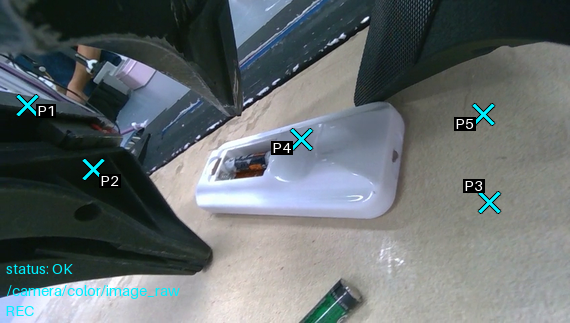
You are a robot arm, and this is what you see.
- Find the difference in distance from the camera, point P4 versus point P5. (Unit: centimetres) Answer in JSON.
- {"result_cm": 3.3}
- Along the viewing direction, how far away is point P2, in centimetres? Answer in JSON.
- {"result_cm": 13.9}
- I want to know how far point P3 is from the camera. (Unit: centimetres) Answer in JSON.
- {"result_cm": 8.7}
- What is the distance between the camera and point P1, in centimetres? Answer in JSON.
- {"result_cm": 11.0}
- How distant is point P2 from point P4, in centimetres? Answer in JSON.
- {"result_cm": 10.2}
